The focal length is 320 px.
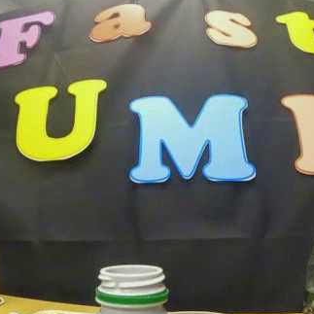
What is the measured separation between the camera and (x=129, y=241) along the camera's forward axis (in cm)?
78.2

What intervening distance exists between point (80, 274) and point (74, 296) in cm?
7.5

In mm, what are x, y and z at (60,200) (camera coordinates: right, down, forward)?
(-263, 130, 840)

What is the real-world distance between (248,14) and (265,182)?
0.686 m

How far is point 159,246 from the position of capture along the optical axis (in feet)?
2.525

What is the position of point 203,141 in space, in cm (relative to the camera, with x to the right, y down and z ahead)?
(12.3, -5.1, 84.6)

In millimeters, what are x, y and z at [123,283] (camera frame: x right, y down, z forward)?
(-16, 67, 138)

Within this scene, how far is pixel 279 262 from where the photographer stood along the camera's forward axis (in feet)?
2.375

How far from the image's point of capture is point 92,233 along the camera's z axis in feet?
2.628

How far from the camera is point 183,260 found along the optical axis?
753 millimetres

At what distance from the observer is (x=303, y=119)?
84.3cm

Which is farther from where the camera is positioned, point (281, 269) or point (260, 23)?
point (260, 23)

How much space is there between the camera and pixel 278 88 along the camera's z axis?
0.881 metres

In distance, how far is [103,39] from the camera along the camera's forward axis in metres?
1.009

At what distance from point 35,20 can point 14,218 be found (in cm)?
88.4

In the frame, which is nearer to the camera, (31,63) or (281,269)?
(281,269)

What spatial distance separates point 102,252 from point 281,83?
2.478ft

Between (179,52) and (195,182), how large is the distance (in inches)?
18.80

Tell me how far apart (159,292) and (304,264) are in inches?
28.58

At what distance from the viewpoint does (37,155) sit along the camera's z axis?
2.929 feet
